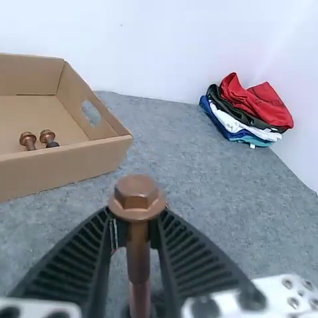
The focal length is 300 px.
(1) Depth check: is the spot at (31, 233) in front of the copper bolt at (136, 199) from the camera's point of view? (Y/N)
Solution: N
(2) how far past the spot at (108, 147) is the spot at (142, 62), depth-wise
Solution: 218 millimetres
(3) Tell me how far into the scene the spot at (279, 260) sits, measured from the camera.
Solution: 459 millimetres
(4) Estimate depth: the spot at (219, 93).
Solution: 718 millimetres
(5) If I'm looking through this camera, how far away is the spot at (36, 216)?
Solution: 322 millimetres
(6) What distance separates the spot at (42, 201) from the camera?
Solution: 338 millimetres
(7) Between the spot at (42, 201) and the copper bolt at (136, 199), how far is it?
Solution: 260 millimetres
